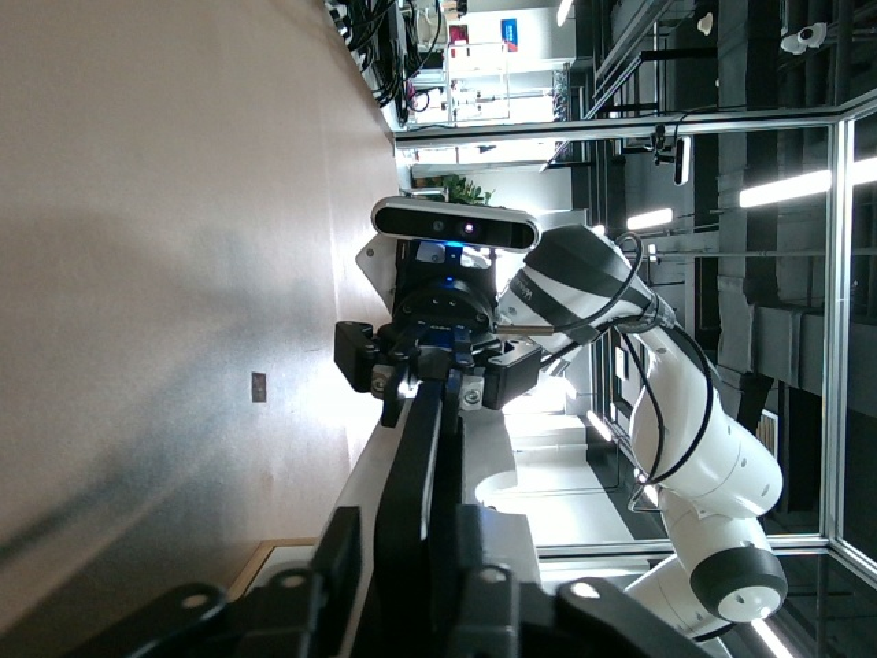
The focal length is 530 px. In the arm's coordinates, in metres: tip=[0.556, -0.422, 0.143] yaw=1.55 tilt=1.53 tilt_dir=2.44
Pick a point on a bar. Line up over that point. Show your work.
Bar: pixel (418, 453)
Spot straight below the gripper: (409, 535)
Gap right in the image ≈ -0.012 m
Gap up in the image ≈ 0.021 m
Image right, in the arm's axes = (cos(yaw), sin(yaw)) = (cos(1.55), sin(1.55)) = (0.021, 1.000)
Image up, in the arm's axes = (-sin(yaw), cos(yaw)) = (-1.000, 0.021)
Move = gap right * image right + gap up * image up = -0.012 * (0.021, 1.000) + 0.021 * (-1.000, 0.021) = (-0.021, -0.012) m
Goal = tip + move = (0.556, -0.422) + (-0.021, -0.012) = (0.535, -0.434) m
Distance to move = sqrt((-0.021)^2 + (-0.012)^2) = 0.024 m
Lined up before the move (within 0.02 m)? 0.024 >= 0.02, so no
